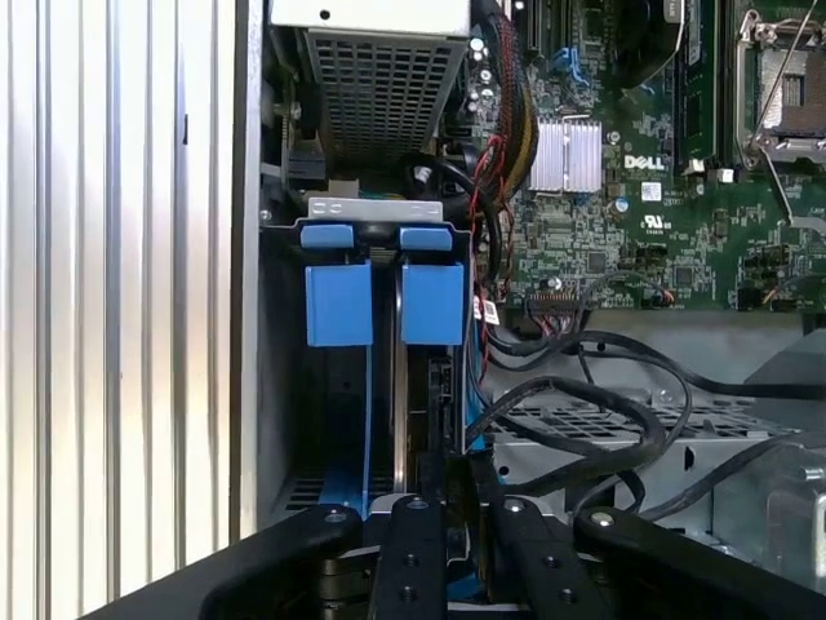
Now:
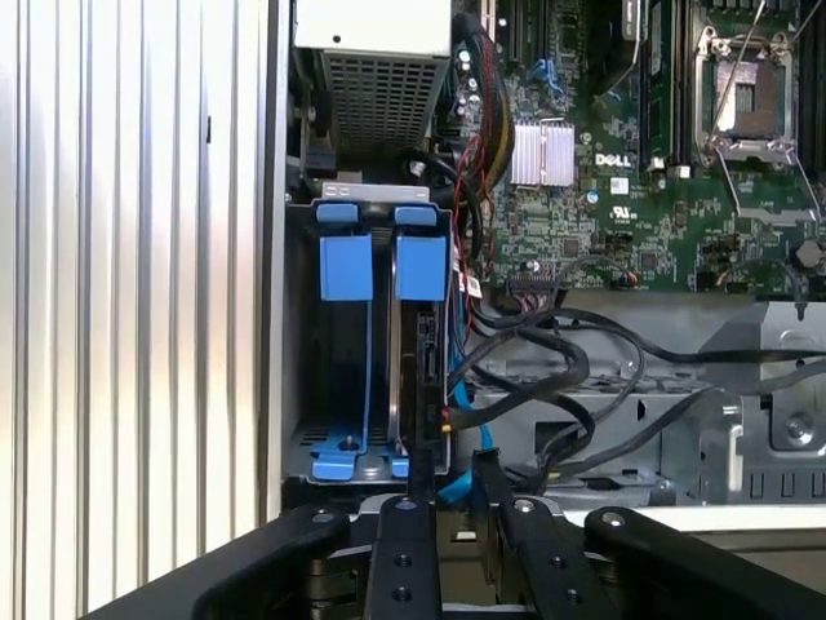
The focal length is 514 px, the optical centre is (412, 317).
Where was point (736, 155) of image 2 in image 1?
[783, 156]
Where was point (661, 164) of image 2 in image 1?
[701, 167]
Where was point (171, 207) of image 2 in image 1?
[142, 218]
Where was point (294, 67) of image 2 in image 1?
[273, 52]
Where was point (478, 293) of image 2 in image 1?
[494, 319]
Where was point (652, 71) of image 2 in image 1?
[689, 61]
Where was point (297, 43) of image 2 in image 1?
[274, 19]
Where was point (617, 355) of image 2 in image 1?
[649, 383]
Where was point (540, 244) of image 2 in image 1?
[562, 259]
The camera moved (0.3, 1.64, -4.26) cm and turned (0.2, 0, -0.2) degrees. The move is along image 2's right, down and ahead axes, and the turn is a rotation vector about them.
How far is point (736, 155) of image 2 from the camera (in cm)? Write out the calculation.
Same point in image 1: (783, 156)
Lens distortion: small
With the camera's turn undone = (783, 156) rotated by (-0.2, 0, 0.2) degrees = (783, 159)
Parallax in x = 783 - 736 = 47 px
Pixels from centre = 783 - 412 = 371 px
Depth = (focal length · move right - pixels from centre · move ahead) / parallax = (514 · 0.3 - 371 · (-4.26)) / 47 = (154.2 - (-1580.46)) / 47 = 1734.66 / 47 = 36.9 cm
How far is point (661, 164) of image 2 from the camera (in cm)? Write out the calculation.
Same point in image 1: (701, 167)
Lens distortion: small
With the camera's turn undone = (701, 167) rotated by (-0.2, 0, 0.2) degrees = (701, 170)
Parallax in x = 701 - 661 = 40 px
Pixels from centre = 701 - 412 = 289 px
Depth = (focal length · move right - pixels from centre · move ahead) / parallax = (514 · 0.3 - 289 · (-4.26)) / 40 = (154.2 - (-1231.14)) / 40 = 1385.34 / 40 = 34.6 cm
